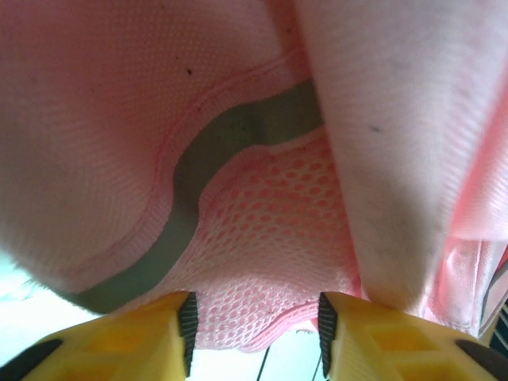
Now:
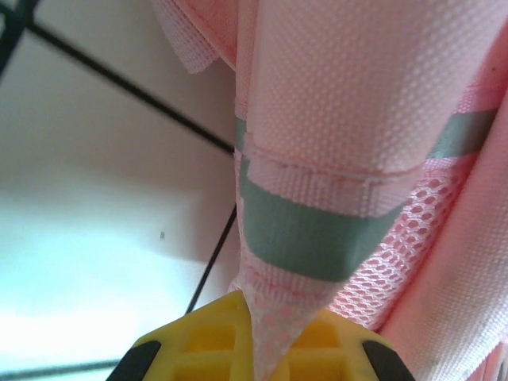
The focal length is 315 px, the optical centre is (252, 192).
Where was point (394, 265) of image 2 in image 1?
moved
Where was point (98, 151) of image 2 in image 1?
out of view
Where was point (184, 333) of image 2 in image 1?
on the gripper
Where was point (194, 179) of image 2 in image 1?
out of view
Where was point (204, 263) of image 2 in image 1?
out of view
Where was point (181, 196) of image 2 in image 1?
out of view
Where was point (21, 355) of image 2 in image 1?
out of view
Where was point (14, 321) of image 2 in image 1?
out of view
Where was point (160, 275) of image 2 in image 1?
out of view
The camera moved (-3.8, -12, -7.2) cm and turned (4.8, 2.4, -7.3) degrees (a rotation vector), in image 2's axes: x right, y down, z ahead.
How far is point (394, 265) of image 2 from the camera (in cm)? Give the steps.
Same point in image 1: it moved, so can't triangulate
Depth by eye ≈ 8.1 cm
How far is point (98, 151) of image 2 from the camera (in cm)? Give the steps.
Same point in image 1: out of view, so can't triangulate
Depth by eye ≈ 9.8 cm
